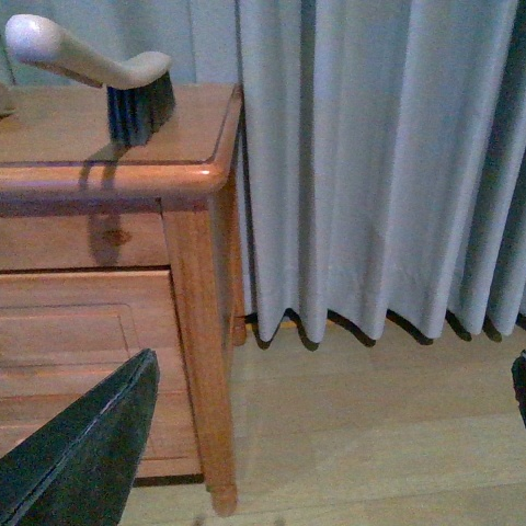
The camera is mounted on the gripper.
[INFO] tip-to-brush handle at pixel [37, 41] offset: Left: 14.9 cm, up: 5.9 cm and forward: 18.8 cm.
